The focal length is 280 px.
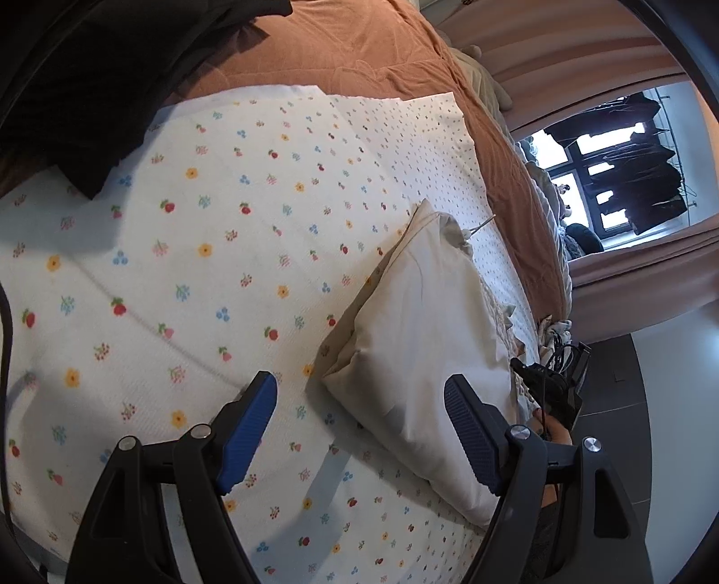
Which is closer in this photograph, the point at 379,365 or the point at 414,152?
the point at 379,365

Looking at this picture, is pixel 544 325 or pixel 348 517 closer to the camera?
pixel 348 517

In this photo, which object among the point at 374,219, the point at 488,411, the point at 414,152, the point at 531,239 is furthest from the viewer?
the point at 531,239

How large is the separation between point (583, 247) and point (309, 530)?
7.400 ft

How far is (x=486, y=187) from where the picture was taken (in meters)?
0.632

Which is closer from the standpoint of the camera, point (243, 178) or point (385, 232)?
point (243, 178)

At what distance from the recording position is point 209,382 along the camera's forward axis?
0.100 m

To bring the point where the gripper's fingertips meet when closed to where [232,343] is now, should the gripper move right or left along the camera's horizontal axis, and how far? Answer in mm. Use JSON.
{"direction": "left", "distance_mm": 55}

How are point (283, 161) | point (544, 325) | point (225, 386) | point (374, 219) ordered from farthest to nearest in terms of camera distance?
point (544, 325)
point (374, 219)
point (283, 161)
point (225, 386)

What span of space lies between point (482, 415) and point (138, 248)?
0.476ft

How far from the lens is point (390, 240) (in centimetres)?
23.5

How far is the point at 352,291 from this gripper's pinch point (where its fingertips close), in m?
0.067

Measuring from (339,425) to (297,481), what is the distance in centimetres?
4.2

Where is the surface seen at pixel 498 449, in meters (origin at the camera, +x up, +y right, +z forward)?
(-0.043, 0.041, 0.066)

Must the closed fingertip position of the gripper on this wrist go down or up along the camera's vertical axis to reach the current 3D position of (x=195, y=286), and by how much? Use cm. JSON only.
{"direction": "up", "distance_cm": 4.2}

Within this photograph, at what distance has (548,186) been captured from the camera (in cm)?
90.1

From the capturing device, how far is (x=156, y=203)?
94 millimetres

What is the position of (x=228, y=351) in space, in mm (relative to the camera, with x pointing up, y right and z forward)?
(-20, -56, 110)

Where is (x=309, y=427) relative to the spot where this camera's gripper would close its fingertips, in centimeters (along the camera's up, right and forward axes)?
(-2.9, -2.4, 0.1)

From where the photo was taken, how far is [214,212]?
4.62 inches

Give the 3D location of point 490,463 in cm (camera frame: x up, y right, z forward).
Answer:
(-4.7, 4.0, 6.6)

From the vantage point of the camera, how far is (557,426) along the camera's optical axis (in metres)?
0.305

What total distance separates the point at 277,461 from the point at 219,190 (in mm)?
137

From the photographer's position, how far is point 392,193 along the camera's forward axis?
10.30 inches

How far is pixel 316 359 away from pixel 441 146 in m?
0.532

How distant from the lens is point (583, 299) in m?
1.356

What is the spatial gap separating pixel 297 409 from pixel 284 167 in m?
0.144
